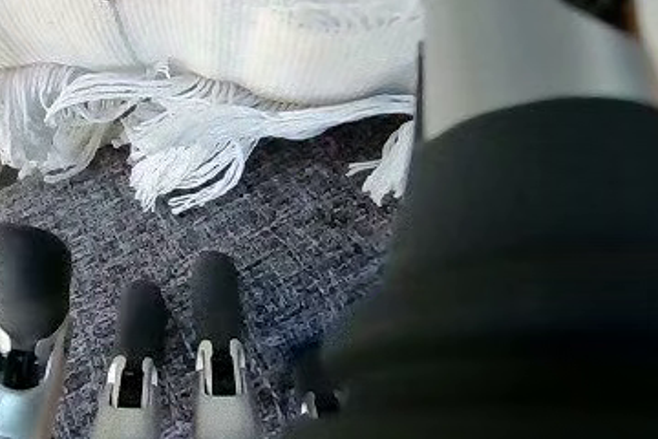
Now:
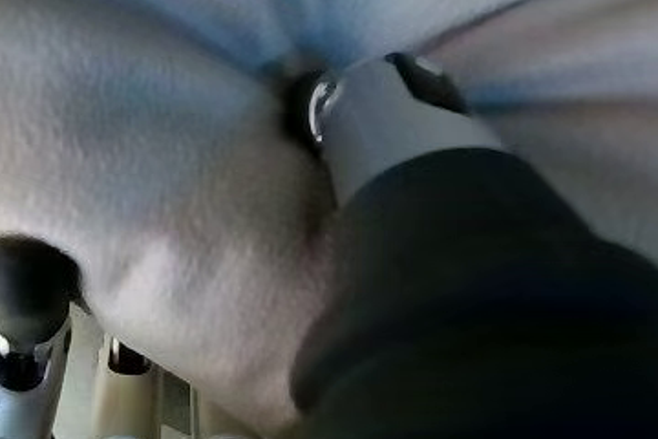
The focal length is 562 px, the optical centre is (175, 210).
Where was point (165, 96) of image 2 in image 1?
out of view
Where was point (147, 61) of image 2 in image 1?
out of view
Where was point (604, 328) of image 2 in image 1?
on the gripper
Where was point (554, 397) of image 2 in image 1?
on the gripper
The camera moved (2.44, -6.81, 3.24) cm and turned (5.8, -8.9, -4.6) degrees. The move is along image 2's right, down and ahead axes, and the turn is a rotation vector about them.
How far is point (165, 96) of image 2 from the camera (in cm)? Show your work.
In image 1: out of view, so can't triangulate
Estimated depth: about 8.6 cm
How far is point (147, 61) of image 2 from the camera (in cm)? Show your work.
In image 1: out of view, so can't triangulate
Estimated depth: about 8.6 cm
